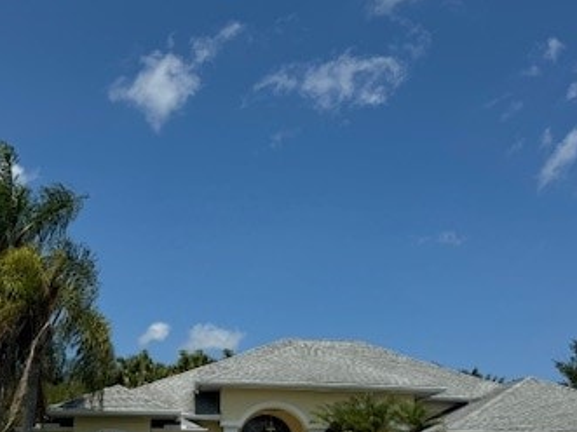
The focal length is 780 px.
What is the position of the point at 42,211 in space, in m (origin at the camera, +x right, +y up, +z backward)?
(-6.44, 0.09, -20.39)

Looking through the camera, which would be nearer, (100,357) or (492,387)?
(100,357)

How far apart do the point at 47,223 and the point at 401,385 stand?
35.7 feet

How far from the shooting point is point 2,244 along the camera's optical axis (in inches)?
784

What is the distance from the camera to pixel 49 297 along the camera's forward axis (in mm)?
19384

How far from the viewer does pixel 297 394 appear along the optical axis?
74.2 feet

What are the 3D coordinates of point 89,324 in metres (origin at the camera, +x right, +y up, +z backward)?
(-5.01, -2.75, -19.41)

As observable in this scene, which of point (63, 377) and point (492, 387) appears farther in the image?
point (492, 387)

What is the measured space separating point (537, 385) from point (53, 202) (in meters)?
14.9

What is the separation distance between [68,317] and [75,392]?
1131cm

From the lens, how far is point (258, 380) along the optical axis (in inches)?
865

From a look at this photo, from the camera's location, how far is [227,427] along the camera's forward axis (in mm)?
22038

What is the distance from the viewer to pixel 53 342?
64.5ft

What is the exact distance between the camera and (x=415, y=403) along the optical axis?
21917mm

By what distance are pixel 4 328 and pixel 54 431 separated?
5.20 metres

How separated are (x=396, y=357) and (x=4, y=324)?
46.6 ft

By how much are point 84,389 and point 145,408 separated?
71.0 inches

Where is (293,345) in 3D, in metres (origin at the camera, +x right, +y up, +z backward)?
(0.17, -4.37, -25.90)

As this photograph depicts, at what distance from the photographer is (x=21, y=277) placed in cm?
1820

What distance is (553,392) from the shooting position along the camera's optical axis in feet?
74.3
